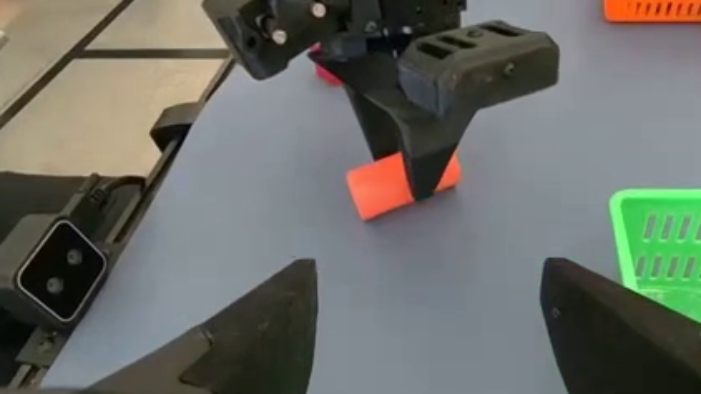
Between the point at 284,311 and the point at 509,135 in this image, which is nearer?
the point at 284,311

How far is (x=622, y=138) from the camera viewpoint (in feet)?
1.030

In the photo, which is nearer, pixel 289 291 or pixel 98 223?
pixel 289 291

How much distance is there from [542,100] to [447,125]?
0.128 meters

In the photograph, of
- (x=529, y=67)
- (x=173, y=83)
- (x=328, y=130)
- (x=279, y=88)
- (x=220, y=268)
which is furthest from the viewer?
(x=173, y=83)

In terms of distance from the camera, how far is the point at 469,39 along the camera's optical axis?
194 millimetres

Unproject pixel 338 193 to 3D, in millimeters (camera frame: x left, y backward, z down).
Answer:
(7, -332, -2)

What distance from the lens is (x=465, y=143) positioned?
339 millimetres

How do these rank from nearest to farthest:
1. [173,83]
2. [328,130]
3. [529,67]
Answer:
[529,67]
[328,130]
[173,83]

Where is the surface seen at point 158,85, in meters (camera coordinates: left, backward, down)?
(0.690, -1.965, -0.403)

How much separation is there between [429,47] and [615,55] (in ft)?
0.766

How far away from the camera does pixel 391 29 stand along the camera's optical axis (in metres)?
0.234

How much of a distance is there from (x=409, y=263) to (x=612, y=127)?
0.157 metres

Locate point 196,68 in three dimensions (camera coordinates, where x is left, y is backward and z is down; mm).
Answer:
(564, -1999, -472)

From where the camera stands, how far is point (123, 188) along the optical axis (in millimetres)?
363

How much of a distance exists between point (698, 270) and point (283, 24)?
210 mm

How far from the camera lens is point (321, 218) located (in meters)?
0.321

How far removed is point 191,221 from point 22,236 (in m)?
0.089

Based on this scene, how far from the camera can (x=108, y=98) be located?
1.974 meters

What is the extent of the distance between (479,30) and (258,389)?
6.58 inches

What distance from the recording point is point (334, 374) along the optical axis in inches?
9.96

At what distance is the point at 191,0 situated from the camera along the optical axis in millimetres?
2420

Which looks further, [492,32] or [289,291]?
[492,32]
